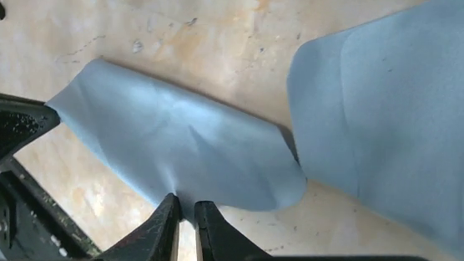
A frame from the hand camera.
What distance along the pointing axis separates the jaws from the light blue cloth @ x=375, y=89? Around 9 millimeters forward.
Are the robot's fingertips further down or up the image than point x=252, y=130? The robot's fingertips are further down in the image.
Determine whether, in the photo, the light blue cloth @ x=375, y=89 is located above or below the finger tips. The light blue cloth @ x=375, y=89 appears above the finger tips in the photo.
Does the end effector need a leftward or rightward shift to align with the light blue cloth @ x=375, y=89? I'm going with right.
